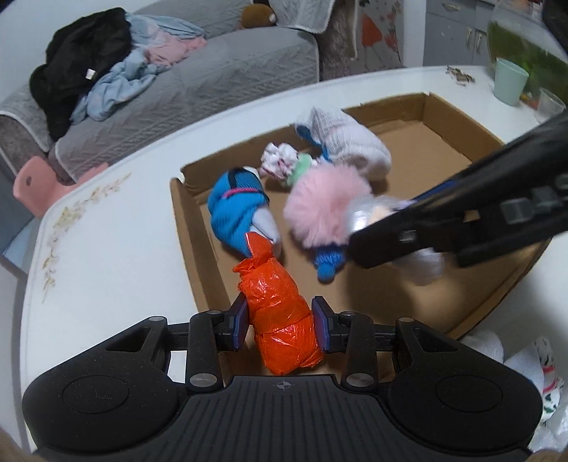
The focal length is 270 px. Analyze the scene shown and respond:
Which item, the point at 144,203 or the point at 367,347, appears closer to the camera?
the point at 367,347

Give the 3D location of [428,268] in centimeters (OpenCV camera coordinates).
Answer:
(7.1, 1.2, 11.6)

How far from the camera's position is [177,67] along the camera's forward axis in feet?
2.806

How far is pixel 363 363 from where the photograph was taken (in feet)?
0.226

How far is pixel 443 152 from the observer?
258mm

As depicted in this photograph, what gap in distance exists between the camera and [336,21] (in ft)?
2.629

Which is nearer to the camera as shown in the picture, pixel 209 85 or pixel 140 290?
pixel 140 290

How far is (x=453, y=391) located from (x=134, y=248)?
293 mm

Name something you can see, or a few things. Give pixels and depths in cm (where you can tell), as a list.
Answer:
- white table (106, 231): 28.1 cm
- green cup (511, 80)
- pink fluffy ball (327, 210): 17.7 cm
- grey sofa (199, 71): 81.1 cm
- blue sock roll (235, 216): 19.3 cm
- white sock roll (350, 141): 20.3 cm

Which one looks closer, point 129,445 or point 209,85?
point 129,445

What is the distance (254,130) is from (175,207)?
18.8 cm

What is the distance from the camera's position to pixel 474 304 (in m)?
0.166

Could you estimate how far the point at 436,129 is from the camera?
276 millimetres

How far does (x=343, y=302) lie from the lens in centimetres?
18.6

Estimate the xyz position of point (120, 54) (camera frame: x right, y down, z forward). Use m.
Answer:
(-0.650, -0.754, 0.716)

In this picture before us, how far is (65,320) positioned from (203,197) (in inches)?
8.58

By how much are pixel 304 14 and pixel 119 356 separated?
1132 mm

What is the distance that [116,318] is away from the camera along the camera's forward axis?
21.4cm
